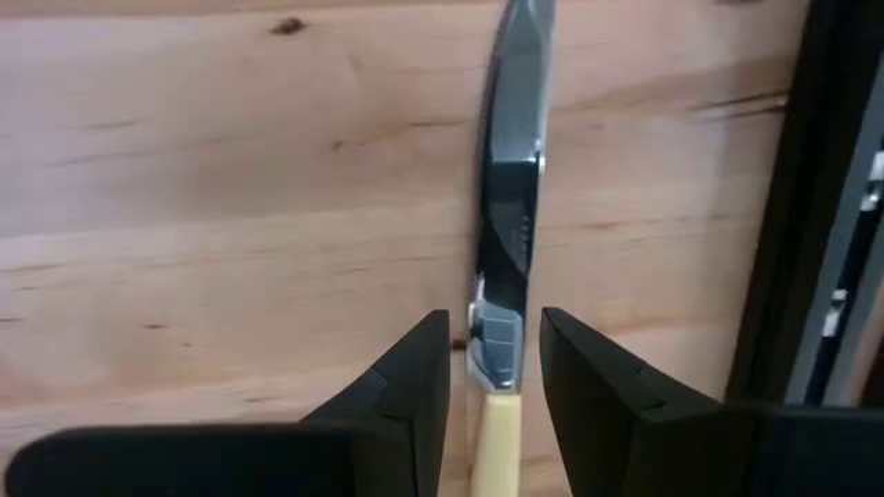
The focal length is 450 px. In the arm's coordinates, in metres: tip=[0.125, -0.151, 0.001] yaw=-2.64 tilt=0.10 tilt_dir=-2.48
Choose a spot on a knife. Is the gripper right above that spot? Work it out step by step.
Knife: pixel (517, 95)
Where the gripper would land: (489, 308)
Error right in the image ≈ 0.004 m
Error up in the image ≈ 0.054 m
Image right, in the arm's axes = (cos(yaw), sin(yaw)) = (cos(-2.64), sin(-2.64)) = (-0.877, -0.481)
Image up, in the arm's axes = (-sin(yaw), cos(yaw)) = (0.481, -0.877)
Move = error right · image right + error up · image up = 0.004 · (-0.877, -0.481) + 0.054 · (0.481, -0.877) = (0.022, -0.049) m
New position = tip + move = (0.125, -0.151) + (0.022, -0.049) = (0.147, -0.200) m
Length of the move = √(0.022² + (-0.049)²) = 0.054 m
Lined up (within 0.02 m)? 0.054 ≥ 0.02, so no
